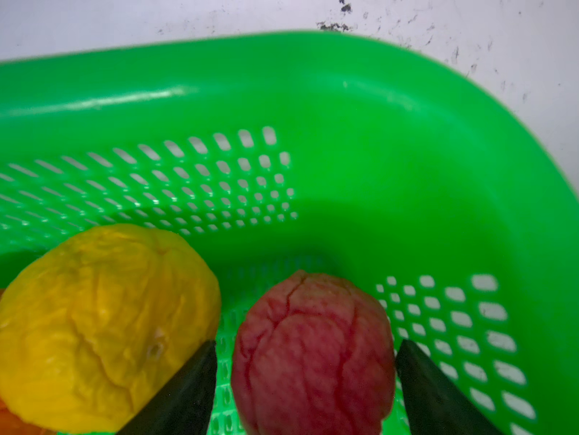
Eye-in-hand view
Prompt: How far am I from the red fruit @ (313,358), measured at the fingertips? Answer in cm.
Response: 2.1 cm

